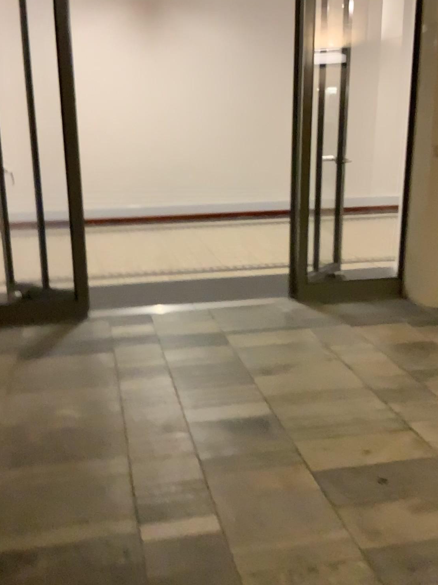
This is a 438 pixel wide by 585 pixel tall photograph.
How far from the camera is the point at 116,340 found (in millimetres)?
4277

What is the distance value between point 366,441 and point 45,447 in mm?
1487

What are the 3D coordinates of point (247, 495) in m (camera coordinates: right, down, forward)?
(0.11, 0.82, 2.61)

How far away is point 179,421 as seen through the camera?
10.5 feet

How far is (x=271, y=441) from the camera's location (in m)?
3.01

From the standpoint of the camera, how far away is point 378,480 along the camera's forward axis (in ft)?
8.87

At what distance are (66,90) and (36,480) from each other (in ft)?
8.87

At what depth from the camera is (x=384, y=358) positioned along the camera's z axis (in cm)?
396

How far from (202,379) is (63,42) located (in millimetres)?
2466

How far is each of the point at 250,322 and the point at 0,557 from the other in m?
2.63

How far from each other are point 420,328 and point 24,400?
2.66 m

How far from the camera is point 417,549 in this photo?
7.52ft

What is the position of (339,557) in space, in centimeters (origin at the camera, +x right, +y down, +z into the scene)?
(42, 92, 225)

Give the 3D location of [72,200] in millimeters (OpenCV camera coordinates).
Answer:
(-1045, -653, 4503)

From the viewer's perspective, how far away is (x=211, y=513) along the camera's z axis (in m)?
2.50

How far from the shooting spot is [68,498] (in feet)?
8.48

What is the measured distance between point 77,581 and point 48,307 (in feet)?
9.63

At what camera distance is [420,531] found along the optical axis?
2.39 meters
